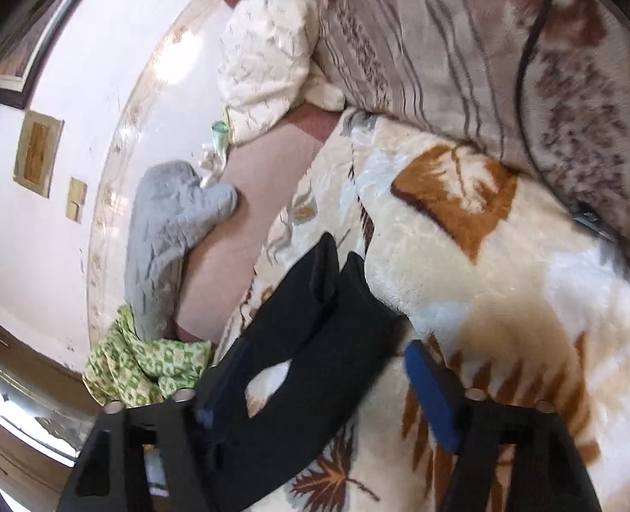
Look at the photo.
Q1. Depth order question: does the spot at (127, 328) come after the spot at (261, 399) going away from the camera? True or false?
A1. true

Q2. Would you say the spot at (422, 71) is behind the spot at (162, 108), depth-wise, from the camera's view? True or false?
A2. false

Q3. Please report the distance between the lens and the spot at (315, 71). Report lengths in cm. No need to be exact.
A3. Somewhere near 40 centimeters.

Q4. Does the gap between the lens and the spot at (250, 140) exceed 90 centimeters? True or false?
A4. false

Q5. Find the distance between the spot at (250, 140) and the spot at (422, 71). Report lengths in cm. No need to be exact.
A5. I get 42 centimeters.

